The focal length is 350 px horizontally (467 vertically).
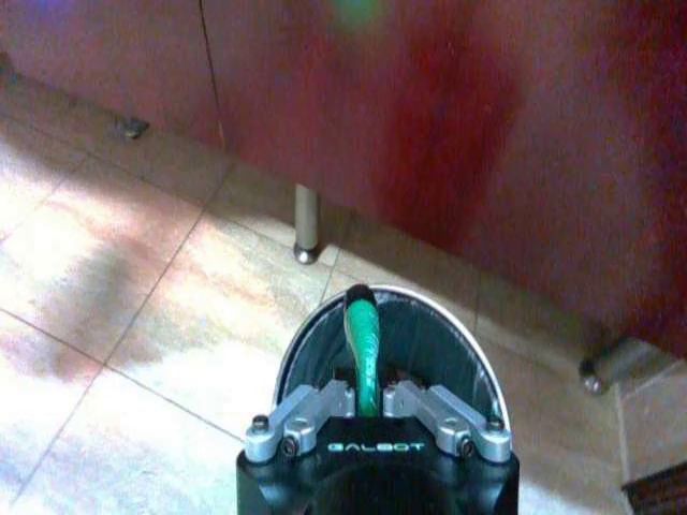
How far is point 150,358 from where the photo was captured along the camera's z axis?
0.611 meters

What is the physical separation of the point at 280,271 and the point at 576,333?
628 millimetres

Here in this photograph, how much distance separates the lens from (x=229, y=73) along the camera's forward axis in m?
0.488

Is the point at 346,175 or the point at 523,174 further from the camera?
the point at 346,175

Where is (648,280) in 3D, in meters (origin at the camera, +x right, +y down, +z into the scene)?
(0.397, 0.016, 0.458)

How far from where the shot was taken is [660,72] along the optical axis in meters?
0.332

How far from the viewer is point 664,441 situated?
556 millimetres

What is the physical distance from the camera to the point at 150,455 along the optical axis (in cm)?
54.5

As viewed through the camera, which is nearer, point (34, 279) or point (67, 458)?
point (67, 458)

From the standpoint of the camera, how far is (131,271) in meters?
0.683

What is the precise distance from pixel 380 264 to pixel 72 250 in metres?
0.624

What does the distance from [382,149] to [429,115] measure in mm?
75

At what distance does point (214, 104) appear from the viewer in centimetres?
53.0

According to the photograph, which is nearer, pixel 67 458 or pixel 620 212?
pixel 620 212

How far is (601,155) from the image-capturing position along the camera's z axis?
389mm

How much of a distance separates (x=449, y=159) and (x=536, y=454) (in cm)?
43.8

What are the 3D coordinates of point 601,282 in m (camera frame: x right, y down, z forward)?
(0.352, 0.019, 0.481)
